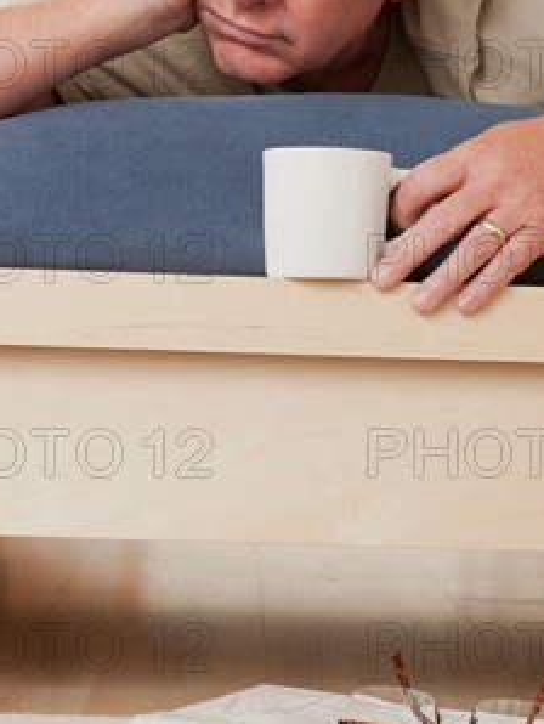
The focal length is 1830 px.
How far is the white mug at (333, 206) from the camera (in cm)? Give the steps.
Edge pixels: (262, 174), (405, 174)
Physical span ≈ 10.3 cm
Apparent span = 405 - 262 = 143 px
Depth = focal length · physical span / apparent span = 1830 · 10.3 / 143 = 131.8 cm
